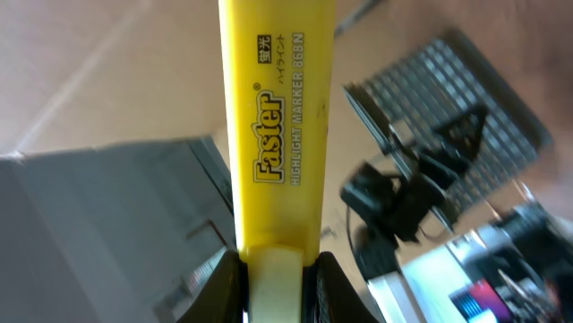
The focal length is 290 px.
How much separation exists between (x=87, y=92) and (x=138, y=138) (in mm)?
294

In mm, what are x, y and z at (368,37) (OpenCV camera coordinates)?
(303, -441, 1037)

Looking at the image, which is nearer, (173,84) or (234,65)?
(234,65)

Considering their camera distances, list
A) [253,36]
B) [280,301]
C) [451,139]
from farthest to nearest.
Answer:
[451,139]
[280,301]
[253,36]

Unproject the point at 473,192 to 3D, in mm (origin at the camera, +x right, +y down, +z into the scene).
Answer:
(412, 70, 627)

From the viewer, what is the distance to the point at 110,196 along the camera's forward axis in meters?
2.39

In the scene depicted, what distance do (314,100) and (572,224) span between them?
100.3cm

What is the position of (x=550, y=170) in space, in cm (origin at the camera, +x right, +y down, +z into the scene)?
(60.8, 2.2, 65.7)

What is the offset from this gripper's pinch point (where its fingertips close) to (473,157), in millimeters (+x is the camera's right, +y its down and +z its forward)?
(254, -39, 292)

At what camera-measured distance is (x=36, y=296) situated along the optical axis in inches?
72.73

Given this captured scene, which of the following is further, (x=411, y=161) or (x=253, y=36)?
(x=411, y=161)

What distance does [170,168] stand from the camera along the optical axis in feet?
9.60

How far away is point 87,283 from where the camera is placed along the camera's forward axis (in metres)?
2.08

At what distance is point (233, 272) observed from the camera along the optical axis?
76 mm

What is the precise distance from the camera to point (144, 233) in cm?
251.9

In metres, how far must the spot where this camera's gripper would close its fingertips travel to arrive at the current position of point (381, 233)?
0.37

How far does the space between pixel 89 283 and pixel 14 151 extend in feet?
6.59

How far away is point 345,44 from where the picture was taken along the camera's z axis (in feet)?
3.43

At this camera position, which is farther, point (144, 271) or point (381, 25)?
point (144, 271)

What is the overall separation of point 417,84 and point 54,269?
8.047 feet

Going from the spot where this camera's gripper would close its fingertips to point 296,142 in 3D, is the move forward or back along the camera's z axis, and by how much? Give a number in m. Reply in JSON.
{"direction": "back", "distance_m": 0.025}

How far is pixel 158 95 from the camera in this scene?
2.036 feet

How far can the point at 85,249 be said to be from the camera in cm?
213.6

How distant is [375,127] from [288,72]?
670 mm

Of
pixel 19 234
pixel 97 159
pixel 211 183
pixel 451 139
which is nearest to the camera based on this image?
pixel 451 139

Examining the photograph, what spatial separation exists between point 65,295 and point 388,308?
7.721 ft

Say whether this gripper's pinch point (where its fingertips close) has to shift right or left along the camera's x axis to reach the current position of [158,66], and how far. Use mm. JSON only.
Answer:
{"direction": "left", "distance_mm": 229}
